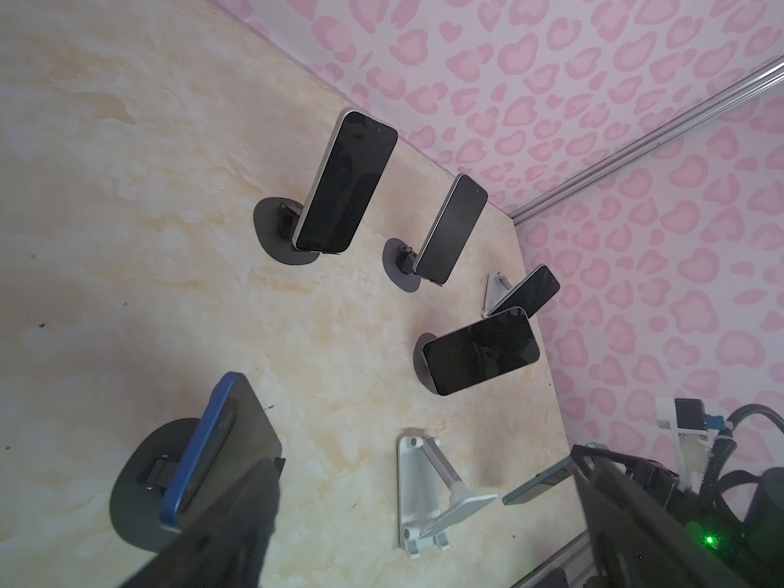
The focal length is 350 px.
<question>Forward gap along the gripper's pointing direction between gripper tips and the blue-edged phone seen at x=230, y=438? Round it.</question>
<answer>roughly 3 in</answer>
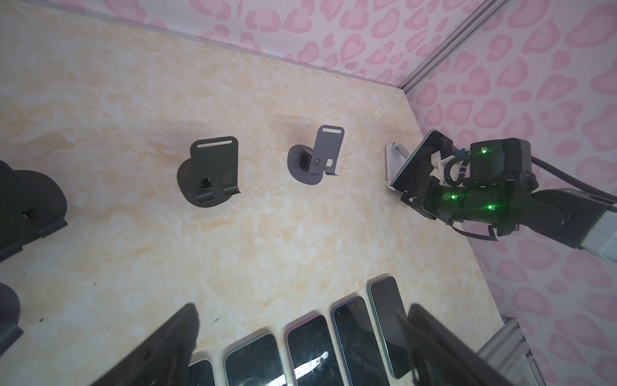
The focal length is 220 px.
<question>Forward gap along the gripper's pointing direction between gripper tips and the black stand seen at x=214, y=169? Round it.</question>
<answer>roughly 8 in</answer>
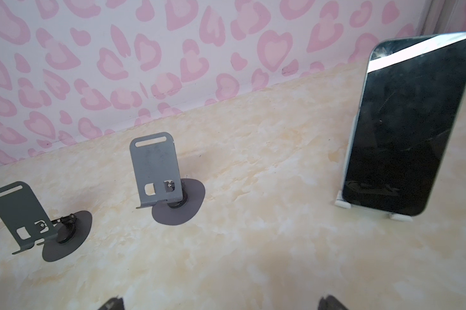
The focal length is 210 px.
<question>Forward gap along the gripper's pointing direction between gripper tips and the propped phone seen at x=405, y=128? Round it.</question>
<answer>roughly 5 in</answer>
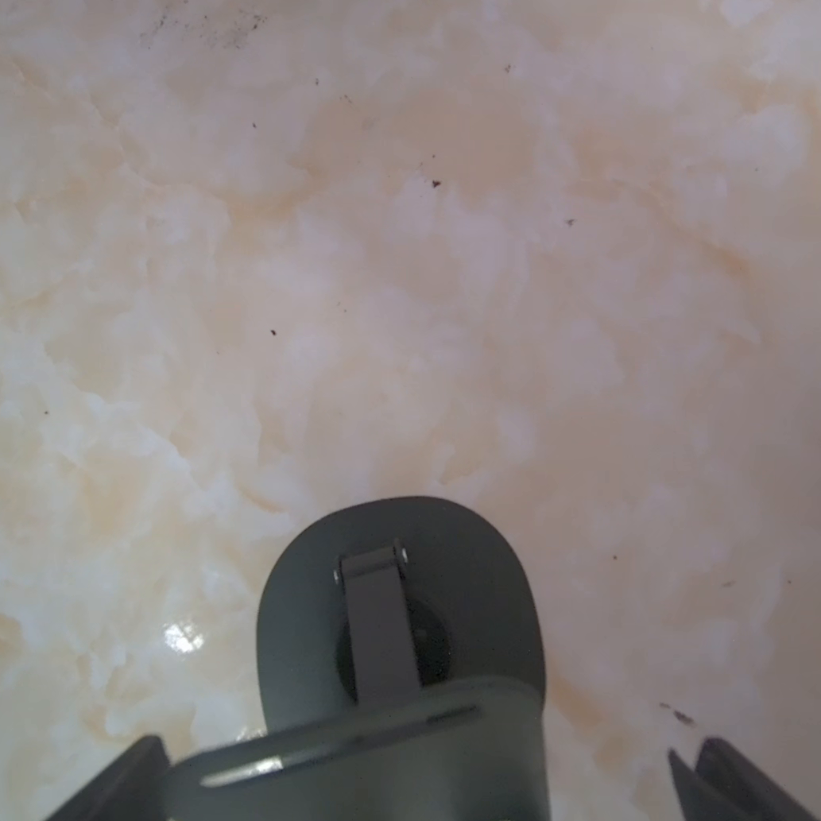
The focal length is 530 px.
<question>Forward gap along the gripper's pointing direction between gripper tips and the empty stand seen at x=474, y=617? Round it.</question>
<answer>roughly 2 in</answer>
